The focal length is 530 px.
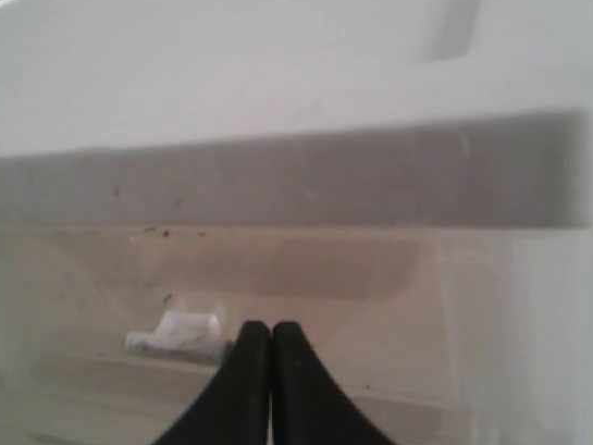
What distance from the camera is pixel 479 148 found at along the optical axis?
0.07 meters

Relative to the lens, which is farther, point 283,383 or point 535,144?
point 283,383

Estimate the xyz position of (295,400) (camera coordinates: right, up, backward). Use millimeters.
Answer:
(0, -28, -84)

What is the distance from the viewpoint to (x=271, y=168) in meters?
0.08

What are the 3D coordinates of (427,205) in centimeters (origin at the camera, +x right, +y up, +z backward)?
(1.8, 0.2, -7.6)

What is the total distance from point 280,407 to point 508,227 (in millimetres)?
47

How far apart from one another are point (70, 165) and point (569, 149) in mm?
85

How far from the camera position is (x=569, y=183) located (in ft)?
0.22

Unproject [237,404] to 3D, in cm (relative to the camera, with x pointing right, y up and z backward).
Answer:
(-0.9, -2.8, -8.2)

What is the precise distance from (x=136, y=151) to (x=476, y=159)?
5.6 centimetres

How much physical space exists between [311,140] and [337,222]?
0.046 feet

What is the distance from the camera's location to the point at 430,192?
0.246 ft

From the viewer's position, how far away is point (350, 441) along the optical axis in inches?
2.87

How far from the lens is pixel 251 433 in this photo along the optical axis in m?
0.07

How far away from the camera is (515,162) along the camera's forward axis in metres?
0.07

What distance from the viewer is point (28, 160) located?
0.349 ft

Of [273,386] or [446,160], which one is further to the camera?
[273,386]

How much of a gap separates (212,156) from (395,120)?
31 millimetres

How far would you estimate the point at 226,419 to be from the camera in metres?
0.08

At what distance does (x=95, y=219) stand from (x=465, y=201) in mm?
73
